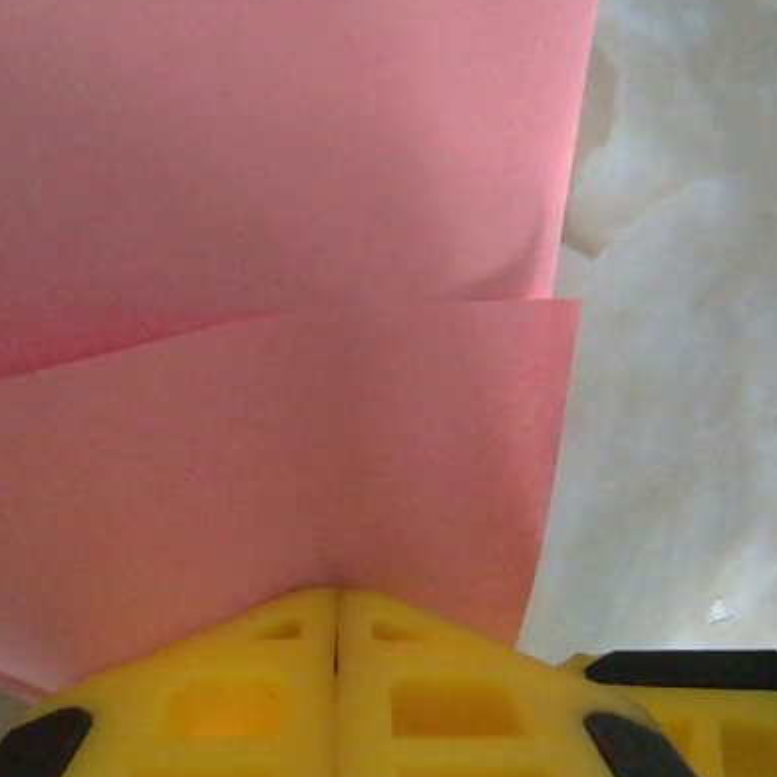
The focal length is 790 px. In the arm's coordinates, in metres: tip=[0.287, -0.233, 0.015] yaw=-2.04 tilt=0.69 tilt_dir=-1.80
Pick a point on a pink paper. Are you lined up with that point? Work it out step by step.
Pink paper: at (36, 527)
Spot straight below the gripper: (331, 625)
Offset right in the picture ≈ -0.032 m
Offset up in the picture ≈ 0.025 m
Picture right, in the arm's axes = (cos(yaw), sin(yaw)) = (cos(-2.04), sin(-2.04)) = (-0.452, -0.892)
Picture up, in the arm's axes = (-sin(yaw), cos(yaw)) = (0.892, -0.452)
Move = offset right · picture right + offset up · picture up = -0.032 · (-0.452, -0.892) + 0.025 · (0.892, -0.452) = (0.037, 0.017) m
Goal = tip + move = (0.287, -0.233) + (0.037, 0.017) = (0.324, -0.216) m
Distance to move = √(0.037² + 0.017²) = 0.041 m
Lined up (within 0.02 m)? 0.041 ≥ 0.02, so no
